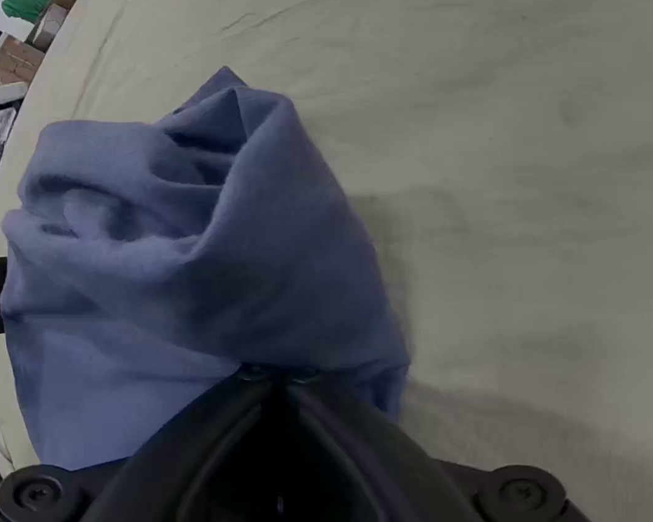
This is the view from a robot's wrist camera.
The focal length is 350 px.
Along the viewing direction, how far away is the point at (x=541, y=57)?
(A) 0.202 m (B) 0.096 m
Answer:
B
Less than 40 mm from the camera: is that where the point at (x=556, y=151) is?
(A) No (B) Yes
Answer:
A
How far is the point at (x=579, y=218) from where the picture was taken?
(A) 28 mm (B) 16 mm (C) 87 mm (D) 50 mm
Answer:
C
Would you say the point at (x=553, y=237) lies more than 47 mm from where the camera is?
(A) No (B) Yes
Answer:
B
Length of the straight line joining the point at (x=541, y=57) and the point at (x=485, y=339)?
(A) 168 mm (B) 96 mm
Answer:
B
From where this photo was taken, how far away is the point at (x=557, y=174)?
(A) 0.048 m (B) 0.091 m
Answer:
B
